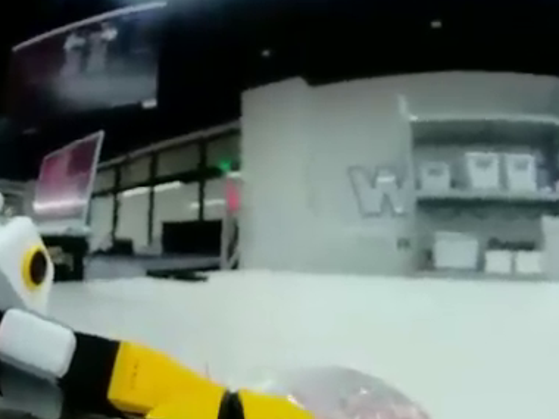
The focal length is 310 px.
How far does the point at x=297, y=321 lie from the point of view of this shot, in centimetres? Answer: 42.6 cm
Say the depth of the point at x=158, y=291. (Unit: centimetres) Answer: 62.2 cm
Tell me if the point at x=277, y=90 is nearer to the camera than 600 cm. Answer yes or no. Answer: Yes
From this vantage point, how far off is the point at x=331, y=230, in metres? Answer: 2.934 m
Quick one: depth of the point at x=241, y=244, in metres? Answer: 3.212 m
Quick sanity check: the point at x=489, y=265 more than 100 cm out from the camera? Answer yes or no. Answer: Yes
